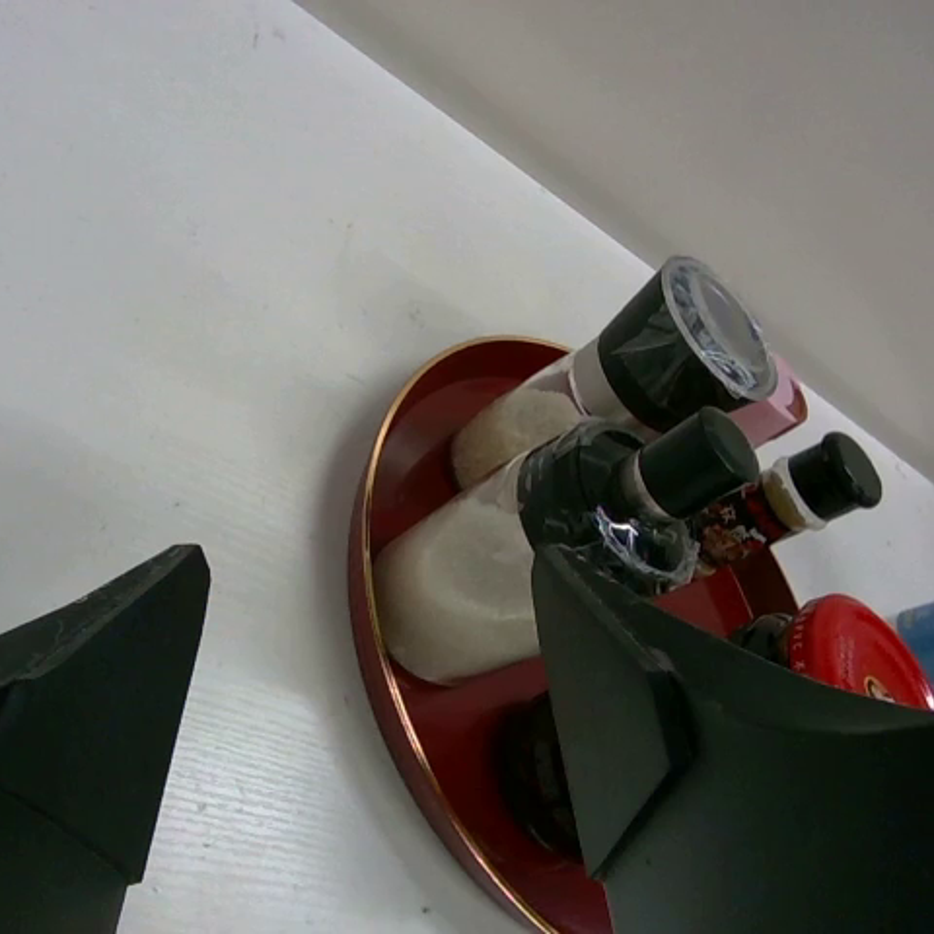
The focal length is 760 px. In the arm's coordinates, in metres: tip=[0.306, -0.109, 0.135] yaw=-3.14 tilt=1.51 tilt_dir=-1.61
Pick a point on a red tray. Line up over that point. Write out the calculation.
Red tray: pixel (436, 728)
Spot straight below the gripper: (144, 720)
Gap right in the picture ≈ 0.110 m
Gap up in the picture ≈ 0.015 m
Picture right, in the arm's axes = (cos(yaw), sin(yaw)) = (cos(-3.14), sin(-3.14)) = (-1.000, -0.002)
Picture up, in the arm's axes = (-sin(yaw), cos(yaw)) = (0.002, -1.000)
Move = gap right × picture right + gap up × picture up = 0.110 × (-1.000, -0.002) + 0.015 × (0.002, -1.000) = (-0.110, -0.015) m
New position = tip + move = (0.306, -0.109) + (-0.110, -0.015) = (0.196, -0.124) m
Length of the move = √((-0.110)² + (-0.015)²) = 0.111 m
Lined up already (within 0.02 m)? 0.111 ≥ 0.02, so no
